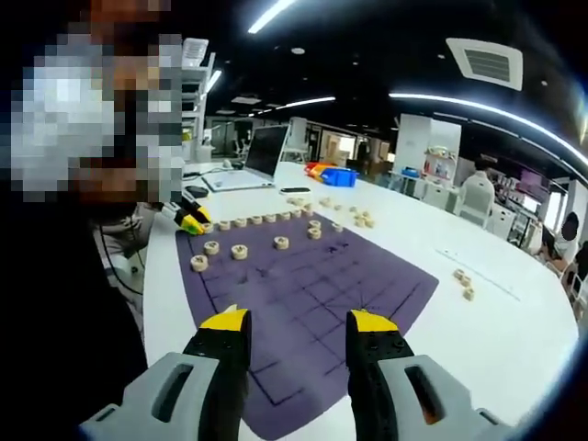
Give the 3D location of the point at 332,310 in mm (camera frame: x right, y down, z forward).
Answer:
(40, 110, 218)

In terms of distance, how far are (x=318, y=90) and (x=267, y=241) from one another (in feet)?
15.90

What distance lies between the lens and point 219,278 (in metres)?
0.25

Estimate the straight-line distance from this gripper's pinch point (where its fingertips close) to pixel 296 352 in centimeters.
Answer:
8.2

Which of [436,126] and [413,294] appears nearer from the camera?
[413,294]

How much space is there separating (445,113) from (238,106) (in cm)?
576.0

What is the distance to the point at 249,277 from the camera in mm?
262

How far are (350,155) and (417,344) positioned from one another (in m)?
5.66

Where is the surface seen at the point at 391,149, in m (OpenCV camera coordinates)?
(2.603, -2.045, 4.743)

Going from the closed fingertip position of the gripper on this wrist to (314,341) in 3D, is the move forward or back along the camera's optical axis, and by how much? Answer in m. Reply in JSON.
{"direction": "forward", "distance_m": 0.047}

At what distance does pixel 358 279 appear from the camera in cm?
28.0

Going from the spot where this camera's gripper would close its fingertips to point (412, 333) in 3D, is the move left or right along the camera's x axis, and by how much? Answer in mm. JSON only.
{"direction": "right", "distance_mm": 130}

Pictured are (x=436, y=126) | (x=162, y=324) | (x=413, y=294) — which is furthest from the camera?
(x=436, y=126)

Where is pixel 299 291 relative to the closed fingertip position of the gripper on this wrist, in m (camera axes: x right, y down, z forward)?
(-0.012, 0.038, 0.119)

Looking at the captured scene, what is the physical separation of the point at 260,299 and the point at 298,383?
11.9cm

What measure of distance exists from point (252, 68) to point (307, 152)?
2823 millimetres

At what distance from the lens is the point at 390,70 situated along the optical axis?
222.2 cm

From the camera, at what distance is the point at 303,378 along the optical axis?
0.438ft

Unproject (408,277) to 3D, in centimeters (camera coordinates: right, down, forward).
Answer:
(19.1, 9.7, 29.1)

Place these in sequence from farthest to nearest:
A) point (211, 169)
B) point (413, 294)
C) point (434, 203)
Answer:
point (434, 203), point (211, 169), point (413, 294)

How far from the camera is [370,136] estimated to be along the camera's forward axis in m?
5.00

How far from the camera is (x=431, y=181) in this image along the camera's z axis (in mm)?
2961

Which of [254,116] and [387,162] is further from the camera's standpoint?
[254,116]

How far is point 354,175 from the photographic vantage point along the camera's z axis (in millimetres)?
957

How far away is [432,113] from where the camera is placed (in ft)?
11.67

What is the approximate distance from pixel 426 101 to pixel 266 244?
4.92 meters

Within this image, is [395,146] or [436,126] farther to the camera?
[395,146]
